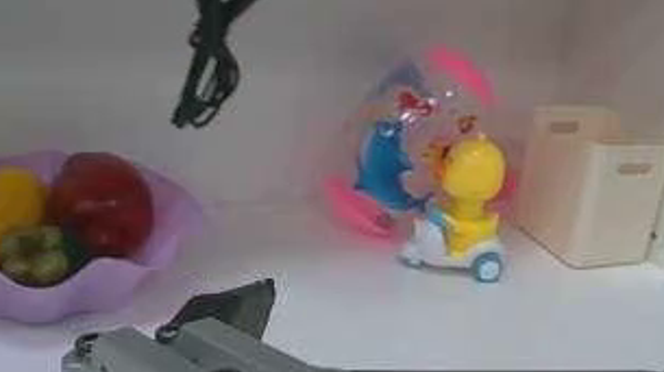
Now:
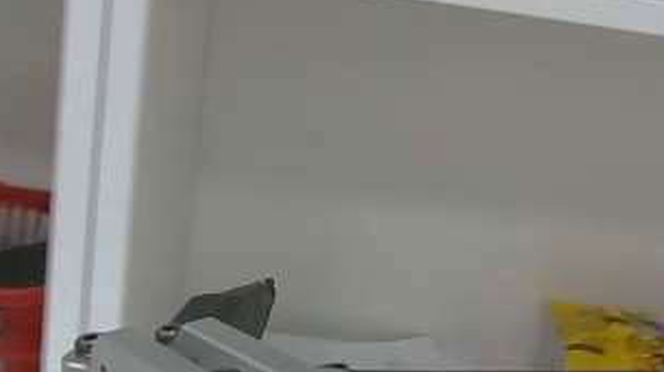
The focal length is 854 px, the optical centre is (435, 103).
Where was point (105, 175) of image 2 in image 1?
out of view
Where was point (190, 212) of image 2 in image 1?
out of view
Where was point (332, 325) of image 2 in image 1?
out of view
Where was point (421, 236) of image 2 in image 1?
out of view
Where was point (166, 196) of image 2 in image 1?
out of view
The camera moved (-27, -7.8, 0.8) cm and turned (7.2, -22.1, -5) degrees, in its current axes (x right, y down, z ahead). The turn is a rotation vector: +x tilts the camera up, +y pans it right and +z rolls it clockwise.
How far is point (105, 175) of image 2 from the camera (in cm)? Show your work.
In image 1: out of view, so can't triangulate
Depth: about 42.6 cm
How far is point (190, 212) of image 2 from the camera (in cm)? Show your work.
In image 1: out of view, so can't triangulate
Depth: about 66.6 cm
